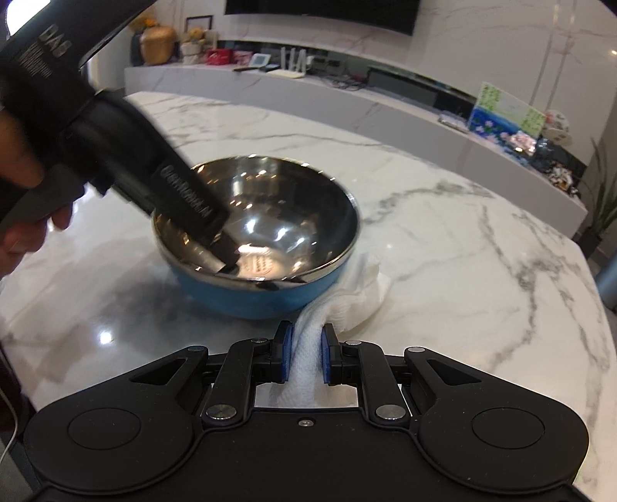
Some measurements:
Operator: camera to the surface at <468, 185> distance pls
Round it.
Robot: around 43 cm
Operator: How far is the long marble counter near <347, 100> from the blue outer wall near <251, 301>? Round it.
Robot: around 140 cm
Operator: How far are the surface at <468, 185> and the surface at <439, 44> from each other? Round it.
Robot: around 121 cm
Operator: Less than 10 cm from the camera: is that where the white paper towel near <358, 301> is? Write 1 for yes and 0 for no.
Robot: 0
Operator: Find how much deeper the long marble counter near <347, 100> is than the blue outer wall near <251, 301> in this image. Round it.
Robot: around 112 cm
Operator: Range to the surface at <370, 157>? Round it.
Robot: around 42 cm
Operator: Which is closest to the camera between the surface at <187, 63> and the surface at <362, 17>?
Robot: the surface at <362, 17>
